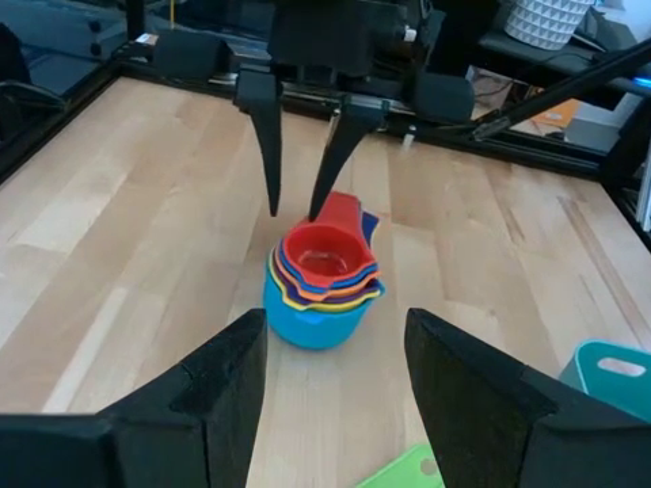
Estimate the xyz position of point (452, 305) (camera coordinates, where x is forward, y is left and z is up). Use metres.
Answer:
(0.417, -0.117, -0.058)

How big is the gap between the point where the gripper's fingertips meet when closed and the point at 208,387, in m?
0.049

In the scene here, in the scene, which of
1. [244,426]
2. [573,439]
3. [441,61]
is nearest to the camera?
[573,439]

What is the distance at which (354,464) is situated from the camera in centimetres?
28.5

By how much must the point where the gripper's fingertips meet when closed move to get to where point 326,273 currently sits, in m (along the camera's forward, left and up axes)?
(0.219, 0.002, -0.002)

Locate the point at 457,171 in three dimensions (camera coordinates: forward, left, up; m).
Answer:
(0.608, -0.178, 0.098)

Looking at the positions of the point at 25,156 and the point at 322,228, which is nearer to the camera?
the point at 322,228

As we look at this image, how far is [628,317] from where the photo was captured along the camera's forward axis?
18.11 inches

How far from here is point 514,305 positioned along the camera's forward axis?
435 millimetres

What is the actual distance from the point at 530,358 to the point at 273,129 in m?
0.294

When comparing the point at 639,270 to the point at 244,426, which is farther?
the point at 639,270

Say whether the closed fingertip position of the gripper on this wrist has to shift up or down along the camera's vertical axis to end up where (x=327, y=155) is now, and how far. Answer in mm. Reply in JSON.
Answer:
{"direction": "up", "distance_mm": 81}

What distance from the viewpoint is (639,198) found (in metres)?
0.617

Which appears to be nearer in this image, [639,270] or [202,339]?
[202,339]

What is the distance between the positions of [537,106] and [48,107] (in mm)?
607

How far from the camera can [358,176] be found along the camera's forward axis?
54.4 cm

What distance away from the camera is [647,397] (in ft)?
1.157

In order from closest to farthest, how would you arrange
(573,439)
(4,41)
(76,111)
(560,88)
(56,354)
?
(573,439), (56,354), (76,111), (560,88), (4,41)

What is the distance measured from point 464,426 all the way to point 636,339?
45.8cm

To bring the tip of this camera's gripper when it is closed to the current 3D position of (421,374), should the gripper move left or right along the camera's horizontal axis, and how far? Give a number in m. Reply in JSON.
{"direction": "right", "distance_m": 0.018}

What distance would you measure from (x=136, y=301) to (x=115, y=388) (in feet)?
0.251

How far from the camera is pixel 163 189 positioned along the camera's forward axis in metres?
0.443

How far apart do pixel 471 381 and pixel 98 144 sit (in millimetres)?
505

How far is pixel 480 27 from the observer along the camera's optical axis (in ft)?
2.971

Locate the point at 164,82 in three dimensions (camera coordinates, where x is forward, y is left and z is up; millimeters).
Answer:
(603, 227, 229)

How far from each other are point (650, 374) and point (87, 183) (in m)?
0.514

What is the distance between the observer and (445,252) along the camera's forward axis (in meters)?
0.472
